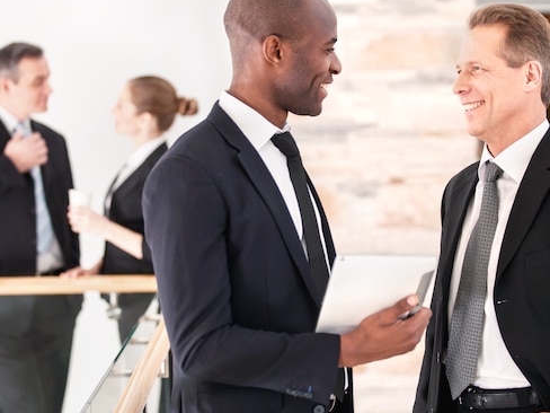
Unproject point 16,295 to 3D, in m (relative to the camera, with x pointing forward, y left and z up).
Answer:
(3.62, 1.04, -0.36)

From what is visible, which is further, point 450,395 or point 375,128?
point 375,128

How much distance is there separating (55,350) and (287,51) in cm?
173

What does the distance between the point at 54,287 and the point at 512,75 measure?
2340mm

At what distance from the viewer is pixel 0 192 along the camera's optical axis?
4612 mm

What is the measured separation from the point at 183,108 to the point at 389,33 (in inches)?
44.5

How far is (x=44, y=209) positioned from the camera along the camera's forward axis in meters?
4.67

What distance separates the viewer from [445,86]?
15.1ft

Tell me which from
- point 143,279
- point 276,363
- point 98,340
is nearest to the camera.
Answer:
point 276,363

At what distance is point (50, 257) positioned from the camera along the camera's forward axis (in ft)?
15.3

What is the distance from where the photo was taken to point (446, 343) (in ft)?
7.35

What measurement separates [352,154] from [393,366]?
1.11m

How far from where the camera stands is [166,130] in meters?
4.67

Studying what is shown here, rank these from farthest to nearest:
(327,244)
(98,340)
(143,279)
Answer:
(143,279) → (98,340) → (327,244)

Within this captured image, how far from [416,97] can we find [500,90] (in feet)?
7.94

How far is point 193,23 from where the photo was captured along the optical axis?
15.4 ft

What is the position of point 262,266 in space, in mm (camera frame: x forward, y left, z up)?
(1760, 25, -118)

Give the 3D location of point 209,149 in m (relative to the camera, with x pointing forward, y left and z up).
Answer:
(1.78, 0.13, 0.11)

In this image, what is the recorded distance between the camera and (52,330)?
10.8ft

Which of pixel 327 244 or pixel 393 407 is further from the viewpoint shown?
pixel 393 407

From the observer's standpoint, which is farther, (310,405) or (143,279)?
(143,279)

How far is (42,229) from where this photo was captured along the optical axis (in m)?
4.66

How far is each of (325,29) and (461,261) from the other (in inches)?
28.9
